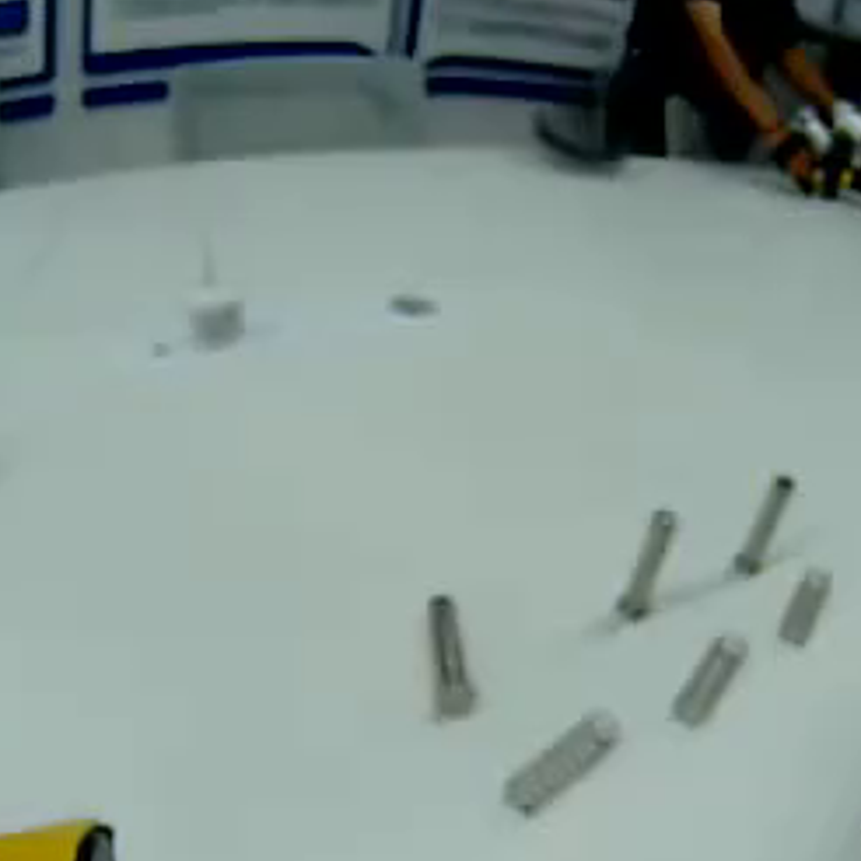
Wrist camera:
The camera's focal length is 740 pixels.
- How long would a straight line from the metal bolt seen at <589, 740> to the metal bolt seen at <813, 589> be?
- 16.3 centimetres
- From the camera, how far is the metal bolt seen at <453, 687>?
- 29.3 centimetres
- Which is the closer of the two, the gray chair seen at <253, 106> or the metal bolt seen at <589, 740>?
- the metal bolt
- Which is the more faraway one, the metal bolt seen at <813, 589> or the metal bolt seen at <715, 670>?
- the metal bolt seen at <813, 589>
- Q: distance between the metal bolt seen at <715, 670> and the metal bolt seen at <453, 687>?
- 11.9 centimetres
